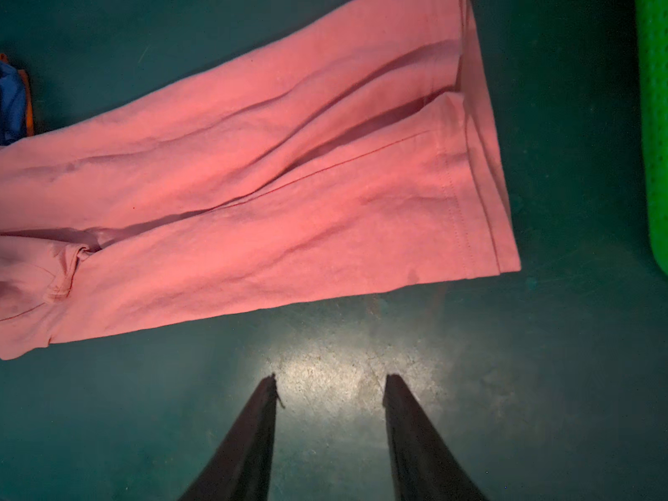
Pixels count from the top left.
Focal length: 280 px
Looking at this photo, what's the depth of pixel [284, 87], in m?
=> Around 0.229 m
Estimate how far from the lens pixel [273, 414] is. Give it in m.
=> Around 0.092 m
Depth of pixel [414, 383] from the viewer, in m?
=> Around 0.237 m
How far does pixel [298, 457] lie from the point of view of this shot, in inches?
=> Around 11.0 in
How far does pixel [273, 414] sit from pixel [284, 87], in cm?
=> Around 22.6 cm
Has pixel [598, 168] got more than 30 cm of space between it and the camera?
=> No
